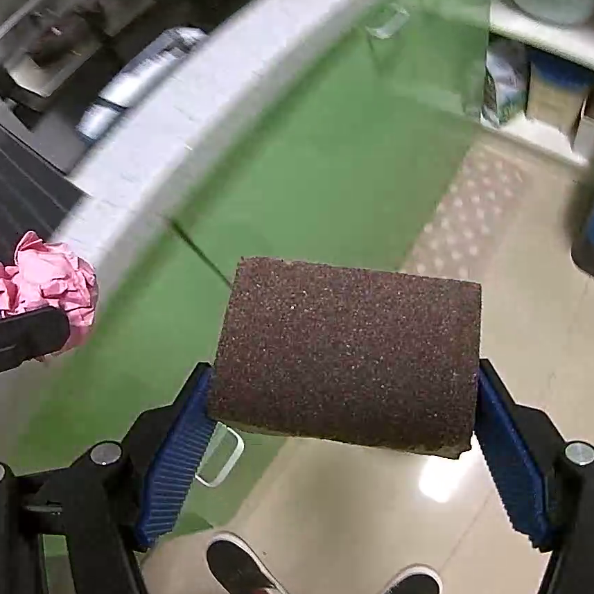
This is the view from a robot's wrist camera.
Cutting a strip off one side of this photo to lose the brown sponge block @ x=351, y=357 but keep the pink paper ball, which side should I cut, left or right? Return JSON. -> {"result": "right"}
If a tool sweeps the pink paper ball rightward in the camera image, does the pink paper ball get closer to the brown sponge block @ x=351, y=357? Return JSON. -> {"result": "yes"}
